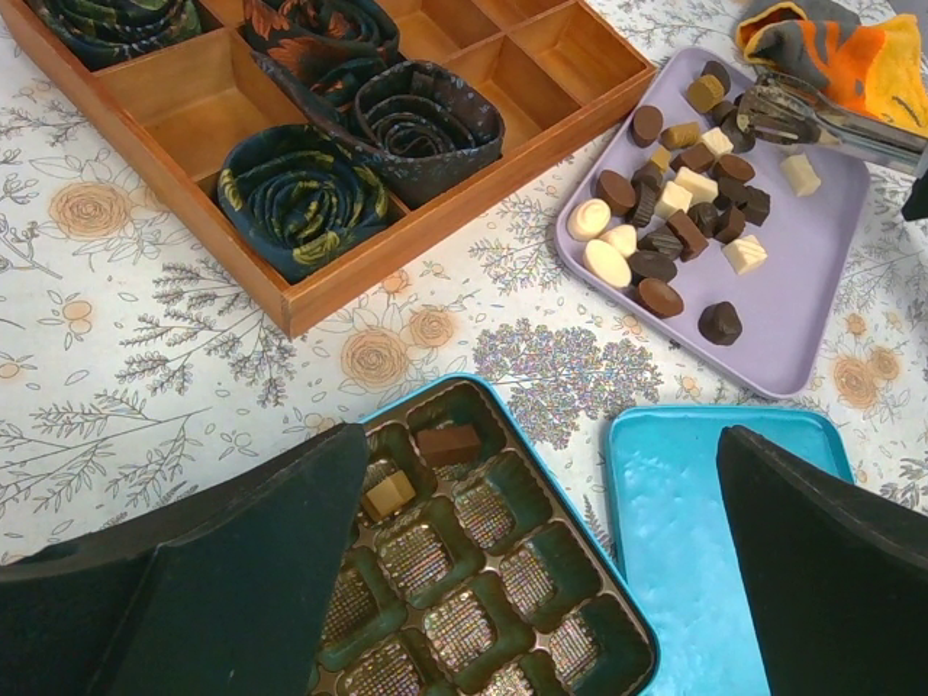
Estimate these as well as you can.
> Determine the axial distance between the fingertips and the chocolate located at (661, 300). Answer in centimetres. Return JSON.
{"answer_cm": 22.7}
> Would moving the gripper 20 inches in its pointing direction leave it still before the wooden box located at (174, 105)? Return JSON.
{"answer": false}
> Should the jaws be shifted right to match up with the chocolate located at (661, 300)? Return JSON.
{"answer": true}
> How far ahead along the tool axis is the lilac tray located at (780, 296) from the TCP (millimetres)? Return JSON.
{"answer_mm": 274}
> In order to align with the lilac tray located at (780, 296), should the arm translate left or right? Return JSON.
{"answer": "right"}
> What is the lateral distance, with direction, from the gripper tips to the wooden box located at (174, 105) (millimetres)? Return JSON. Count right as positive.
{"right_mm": -234}
